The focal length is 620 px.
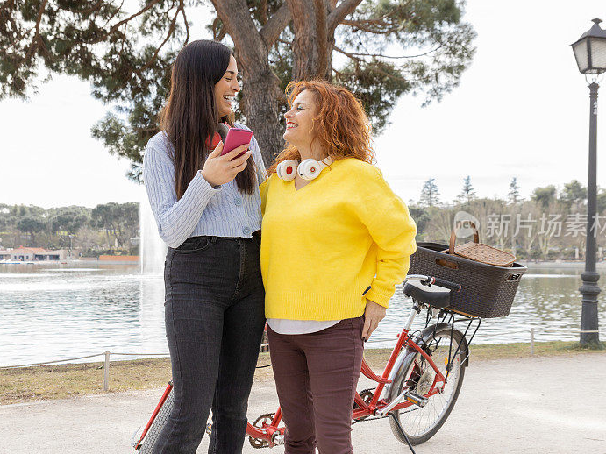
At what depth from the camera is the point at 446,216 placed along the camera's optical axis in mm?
75848

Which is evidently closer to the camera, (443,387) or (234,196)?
(234,196)

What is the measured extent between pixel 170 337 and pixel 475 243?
1.95 m

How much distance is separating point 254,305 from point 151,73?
9.69 metres

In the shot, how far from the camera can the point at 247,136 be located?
6.34 ft

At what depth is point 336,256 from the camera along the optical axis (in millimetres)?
2089

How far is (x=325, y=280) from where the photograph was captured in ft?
6.79

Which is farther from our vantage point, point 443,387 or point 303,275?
point 443,387

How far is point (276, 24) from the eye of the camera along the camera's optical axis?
28.1 feet

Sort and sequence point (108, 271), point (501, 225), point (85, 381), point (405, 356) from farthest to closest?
point (501, 225), point (108, 271), point (85, 381), point (405, 356)

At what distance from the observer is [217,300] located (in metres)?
1.97

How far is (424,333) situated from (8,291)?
1217 inches

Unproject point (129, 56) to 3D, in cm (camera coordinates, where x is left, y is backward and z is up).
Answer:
(301, -1073, 295)

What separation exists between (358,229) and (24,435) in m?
2.80

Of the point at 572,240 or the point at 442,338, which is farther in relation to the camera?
the point at 572,240

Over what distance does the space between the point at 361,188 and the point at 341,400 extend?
709mm

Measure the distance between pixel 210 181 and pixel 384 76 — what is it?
9.98 m

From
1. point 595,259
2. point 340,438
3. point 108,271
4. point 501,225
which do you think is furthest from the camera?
point 501,225

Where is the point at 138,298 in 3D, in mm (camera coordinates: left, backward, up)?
(6817, -25668, -2953)

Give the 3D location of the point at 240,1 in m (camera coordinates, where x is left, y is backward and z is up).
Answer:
(0.78, -7.77, 2.83)

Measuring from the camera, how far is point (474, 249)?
3.29 meters

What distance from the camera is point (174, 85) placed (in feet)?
6.87

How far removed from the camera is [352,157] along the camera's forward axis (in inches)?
85.8
